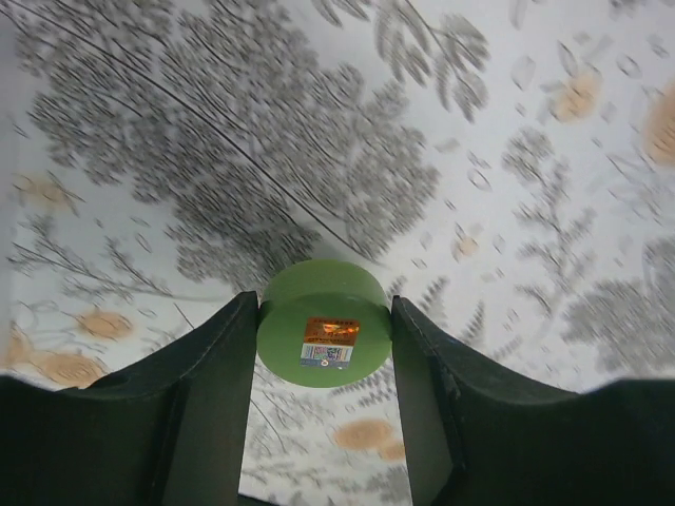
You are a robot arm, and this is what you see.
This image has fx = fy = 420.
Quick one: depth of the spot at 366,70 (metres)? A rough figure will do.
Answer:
That's 0.13 m.
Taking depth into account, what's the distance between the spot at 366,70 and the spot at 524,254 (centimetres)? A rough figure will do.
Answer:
Just about 11 cm.
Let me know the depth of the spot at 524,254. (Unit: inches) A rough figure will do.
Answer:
I'd estimate 7 in.
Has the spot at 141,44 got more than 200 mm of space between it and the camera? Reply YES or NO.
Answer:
NO
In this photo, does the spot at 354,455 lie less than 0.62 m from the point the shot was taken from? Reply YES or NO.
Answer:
YES
